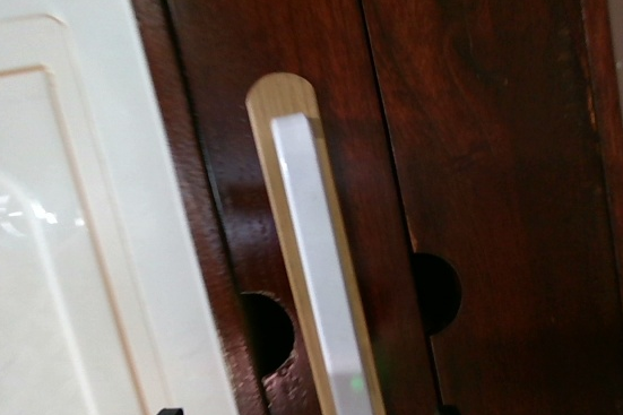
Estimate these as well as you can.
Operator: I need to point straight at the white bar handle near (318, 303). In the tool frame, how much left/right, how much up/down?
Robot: 0.5 cm right and 3.1 cm up.
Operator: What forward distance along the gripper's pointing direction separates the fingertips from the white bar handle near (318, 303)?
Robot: Approx. 1.3 cm.
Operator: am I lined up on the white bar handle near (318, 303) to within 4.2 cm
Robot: Yep.
